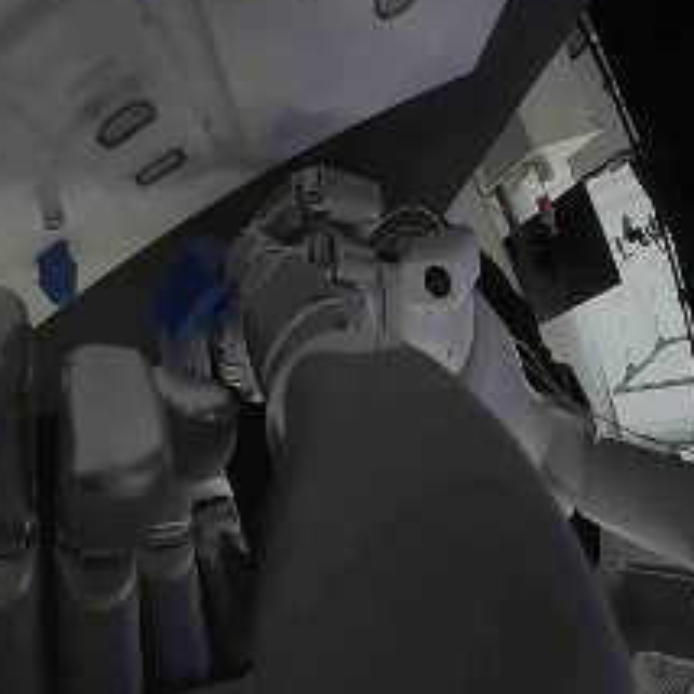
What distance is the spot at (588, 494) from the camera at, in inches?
18.6 in.

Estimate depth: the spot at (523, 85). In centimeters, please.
35.2 cm.

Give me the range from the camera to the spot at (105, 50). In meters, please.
0.115 m.

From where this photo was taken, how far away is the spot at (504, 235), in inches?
75.2 in.

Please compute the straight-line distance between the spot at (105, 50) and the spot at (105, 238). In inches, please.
5.1 in.

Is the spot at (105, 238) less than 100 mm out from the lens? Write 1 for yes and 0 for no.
0

